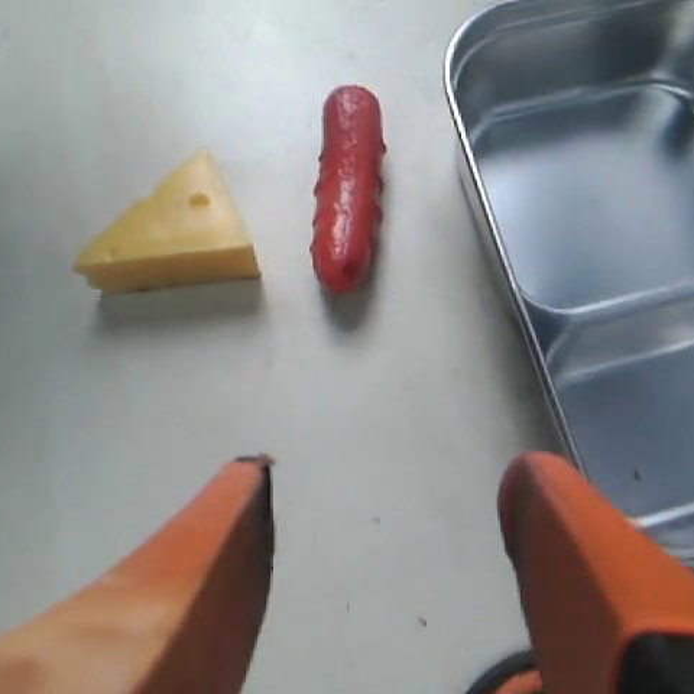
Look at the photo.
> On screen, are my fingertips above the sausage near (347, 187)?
No.
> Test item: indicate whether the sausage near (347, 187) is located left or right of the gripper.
Left.
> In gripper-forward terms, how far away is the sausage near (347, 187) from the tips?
20.2 centimeters.
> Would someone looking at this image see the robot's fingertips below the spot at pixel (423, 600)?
No.
